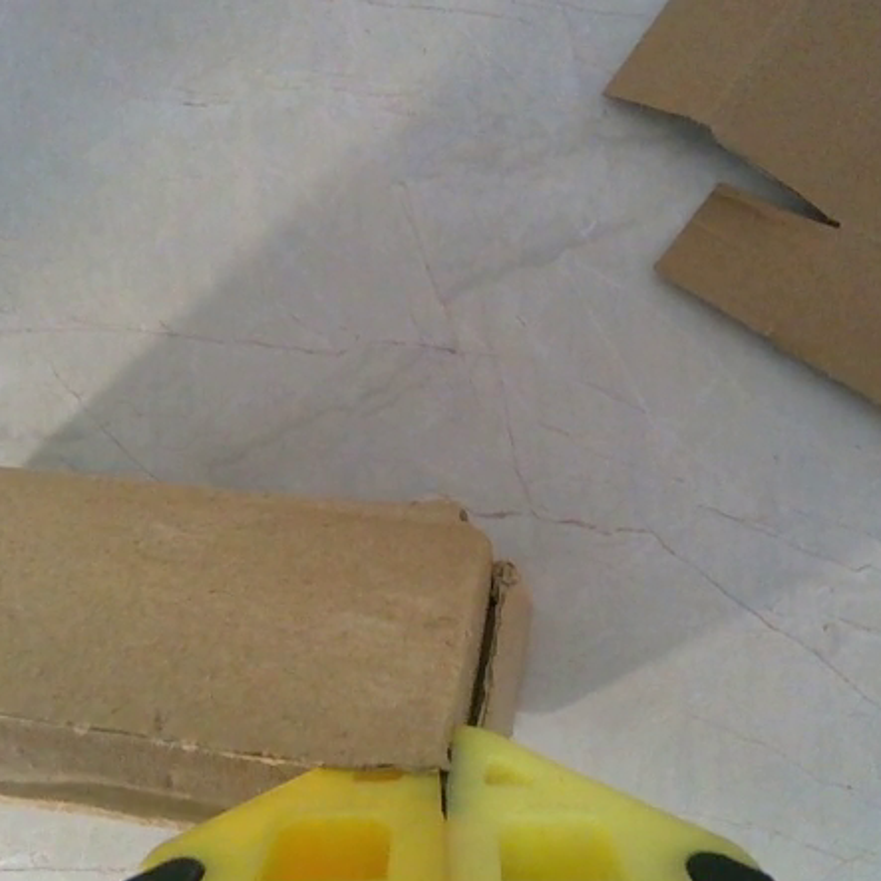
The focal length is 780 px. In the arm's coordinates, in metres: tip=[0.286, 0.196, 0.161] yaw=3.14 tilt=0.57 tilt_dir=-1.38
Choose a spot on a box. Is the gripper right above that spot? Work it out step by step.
Box: at (140, 597)
Going straight down, the gripper lands at: (499, 643)
Error right in the image ≈ -0.041 m
Error up in the image ≈ 0.021 m
Image right, in the arm's axes = (cos(yaw), sin(yaw)) = (cos(3.14), sin(3.14)) = (-1.000, 0.002)
Image up, in the arm's axes = (-sin(yaw), cos(yaw)) = (-0.002, -1.000)
Move = error right * image right + error up * image up = -0.041 * (-1.000, 0.002) + 0.021 * (-0.002, -1.000) = (0.041, -0.021) m
Target = tip + move = (0.286, 0.196) + (0.041, -0.021) = (0.327, 0.175) m
Distance to move = sqrt(0.041^2 + (-0.021)^2) = 0.046 m
Lined up (within 0.02 m)? 0.046 >= 0.02, so no
